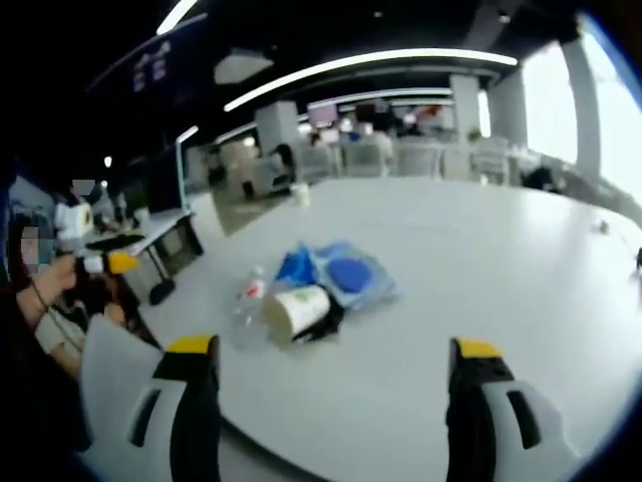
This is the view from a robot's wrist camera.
Q1. A robot must reject the incorrect claim about distance to the camera. Which does it reject: the long white strip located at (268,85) is nearer or the white paper cup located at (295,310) is nearer?
A1. the long white strip is nearer

Q2. Tearing strips off a print of this image starting at its bottom, which of the white paper cup or the long white strip is torn away first?
A2. the white paper cup

Q3. Would a stick that only spans the distance from the camera to the white paper cup be long enough to touch the long white strip from the camera?
A3. no

